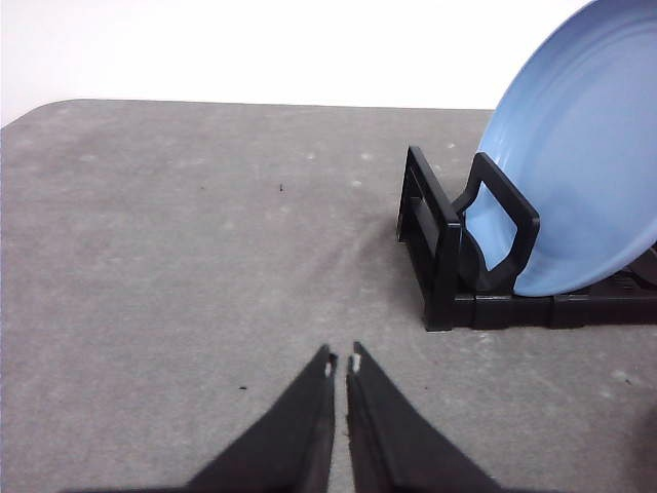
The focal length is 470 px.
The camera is 20.6 cm above the table.
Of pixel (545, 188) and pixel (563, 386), pixel (563, 386) is lower.
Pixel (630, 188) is 9.6 cm above the table.
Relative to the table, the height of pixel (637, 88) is 14.0 cm.
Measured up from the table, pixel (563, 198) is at 6.7 cm.
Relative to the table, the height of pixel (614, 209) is 8.3 cm.
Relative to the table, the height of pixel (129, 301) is 0.0 cm.
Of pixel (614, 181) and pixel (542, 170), pixel (614, 181) is higher.
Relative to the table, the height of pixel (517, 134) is 8.2 cm.
